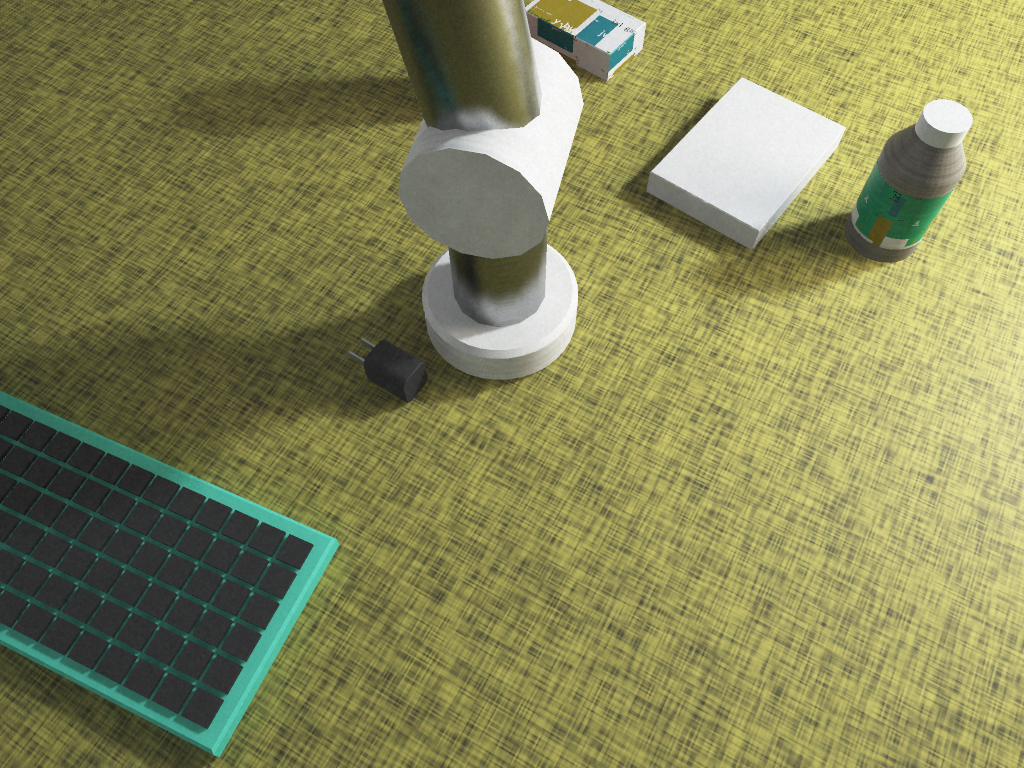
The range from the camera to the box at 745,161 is 63.6cm.
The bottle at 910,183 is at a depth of 54.9cm.
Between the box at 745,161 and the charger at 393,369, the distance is 31.4cm.
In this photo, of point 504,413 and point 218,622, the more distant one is point 504,413.
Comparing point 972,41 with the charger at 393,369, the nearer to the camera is the charger at 393,369.
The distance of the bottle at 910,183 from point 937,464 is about 18.3cm.
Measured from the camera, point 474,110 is 39.4cm away.
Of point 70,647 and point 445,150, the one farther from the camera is point 70,647.
